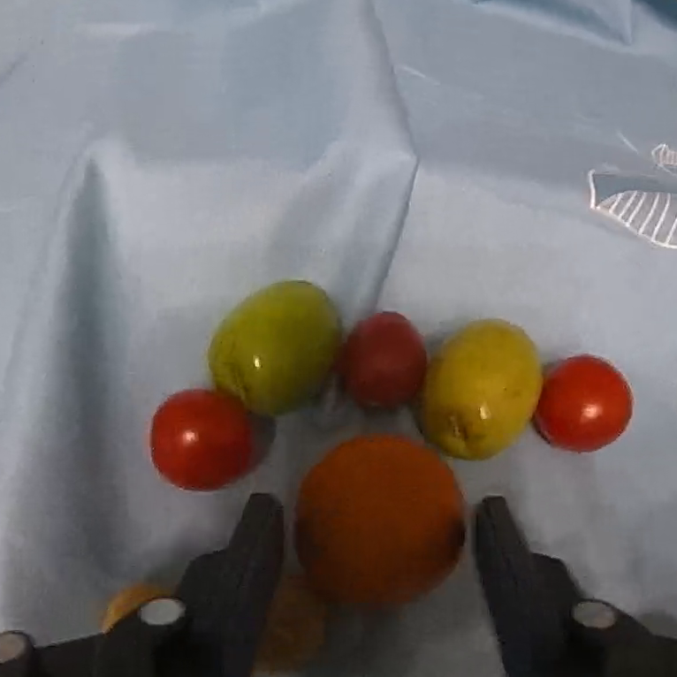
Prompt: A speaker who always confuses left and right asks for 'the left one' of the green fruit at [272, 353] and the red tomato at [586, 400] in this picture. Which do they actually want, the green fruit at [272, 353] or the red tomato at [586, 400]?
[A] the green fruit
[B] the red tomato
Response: [B] the red tomato

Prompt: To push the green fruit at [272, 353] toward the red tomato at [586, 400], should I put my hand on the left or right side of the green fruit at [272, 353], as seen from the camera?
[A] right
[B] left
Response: [B] left

